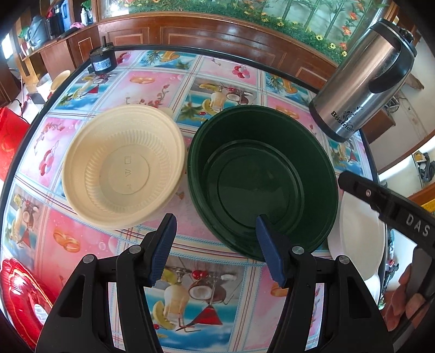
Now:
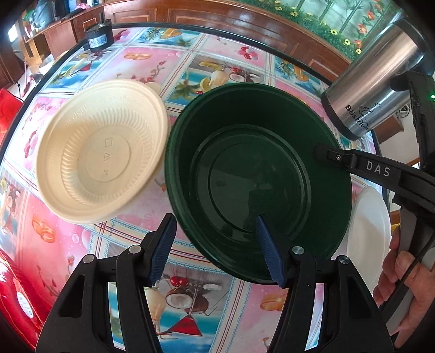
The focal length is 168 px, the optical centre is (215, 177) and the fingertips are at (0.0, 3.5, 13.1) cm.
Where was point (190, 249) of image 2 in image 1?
[208, 246]
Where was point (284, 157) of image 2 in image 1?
[280, 165]
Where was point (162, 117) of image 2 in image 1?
[179, 138]
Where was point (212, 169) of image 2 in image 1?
[220, 178]
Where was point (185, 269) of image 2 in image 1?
[204, 263]
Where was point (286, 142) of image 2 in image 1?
[280, 152]
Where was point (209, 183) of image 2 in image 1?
[218, 190]
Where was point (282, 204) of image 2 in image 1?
[279, 205]
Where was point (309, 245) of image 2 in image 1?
[304, 239]
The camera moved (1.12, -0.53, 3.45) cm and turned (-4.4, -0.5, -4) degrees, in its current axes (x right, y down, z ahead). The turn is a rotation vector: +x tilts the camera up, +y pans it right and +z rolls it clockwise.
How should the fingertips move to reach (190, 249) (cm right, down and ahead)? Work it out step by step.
Match in image 1: (208, 246)
Lens distortion: too large to triangulate
Depth by eye ≈ 14.2 cm
Right of the camera ≈ -2.3 cm
Down from the camera ≈ 6.6 cm
Offset = (right, down, depth) - fingertips = (-2.3, 6.6, 14.2) - (0.0, 3.5, 13.1) = (-2.3, 3.1, 1.1) cm
Would closing now pinch that exact spot? no
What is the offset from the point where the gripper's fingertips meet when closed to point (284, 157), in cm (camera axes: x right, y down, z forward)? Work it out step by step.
Match in image 1: (280, 165)
Lens distortion: small
Corrected for the turn = (280, 165) rotated by (4.4, 0.5, 4) degrees = (283, 157)
Parallax in x = 283 - 284 = -1 px, too small to triangulate
Depth by eye ≈ 19.0 cm
Right of the camera ≈ 8.3 cm
Down from the camera ≈ -2.5 cm
Offset = (right, down, depth) - fingertips = (8.3, -2.5, 19.0) - (0.0, 3.5, 13.1) = (8.3, -6.0, 5.9) cm
Would closing now pinch that exact spot? no
